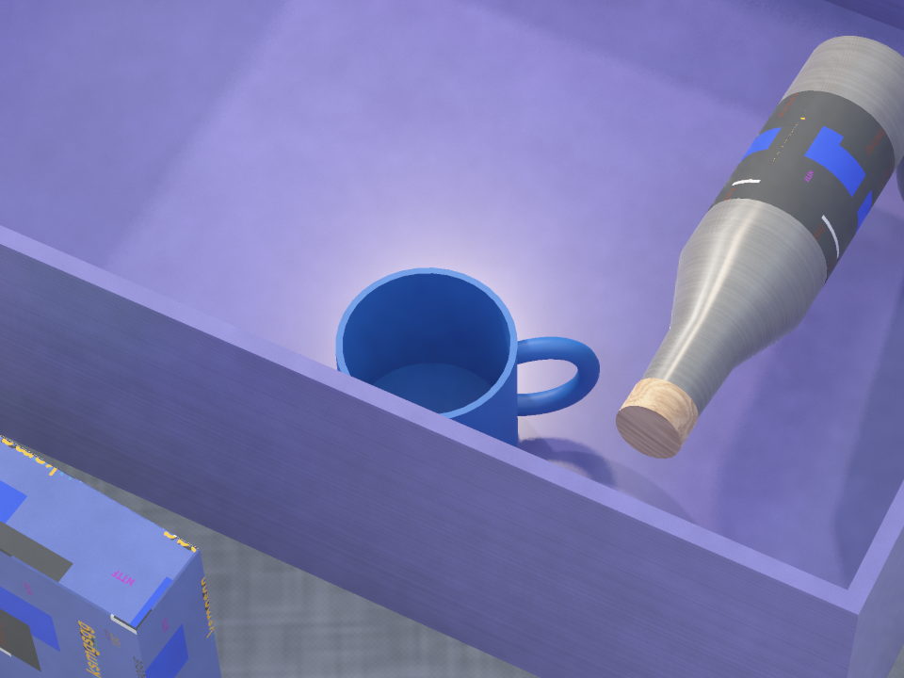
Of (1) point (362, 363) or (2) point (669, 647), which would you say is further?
(1) point (362, 363)

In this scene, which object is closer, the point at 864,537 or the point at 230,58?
the point at 864,537

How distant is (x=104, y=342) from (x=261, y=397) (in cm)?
7.6

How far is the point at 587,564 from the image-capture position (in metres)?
1.328

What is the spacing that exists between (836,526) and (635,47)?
280 millimetres

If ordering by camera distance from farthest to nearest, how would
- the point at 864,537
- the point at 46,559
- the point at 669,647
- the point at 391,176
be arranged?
1. the point at 391,176
2. the point at 864,537
3. the point at 669,647
4. the point at 46,559

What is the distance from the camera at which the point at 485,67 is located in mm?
1607

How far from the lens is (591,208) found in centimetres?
156.1

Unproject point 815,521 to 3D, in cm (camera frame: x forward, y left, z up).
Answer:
(146.8, -16.0, -8.1)

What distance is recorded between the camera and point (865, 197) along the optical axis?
1.456 m

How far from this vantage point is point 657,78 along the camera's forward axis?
1.601 meters

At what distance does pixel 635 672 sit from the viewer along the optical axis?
1384 mm

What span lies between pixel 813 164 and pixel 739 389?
0.398 ft

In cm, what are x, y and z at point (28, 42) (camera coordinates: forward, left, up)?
(162.0, 20.6, 14.4)

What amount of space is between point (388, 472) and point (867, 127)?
0.917ft

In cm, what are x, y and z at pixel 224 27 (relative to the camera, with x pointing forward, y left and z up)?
(162.3, 11.1, 15.2)

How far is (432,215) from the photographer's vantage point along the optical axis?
156.0 cm

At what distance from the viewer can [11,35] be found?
1623 mm

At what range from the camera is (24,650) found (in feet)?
4.379

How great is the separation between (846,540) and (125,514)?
35.5cm

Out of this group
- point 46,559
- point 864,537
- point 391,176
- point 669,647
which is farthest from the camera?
point 391,176

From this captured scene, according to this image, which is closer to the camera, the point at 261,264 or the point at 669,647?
the point at 669,647

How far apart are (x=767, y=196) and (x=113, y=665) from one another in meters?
0.354
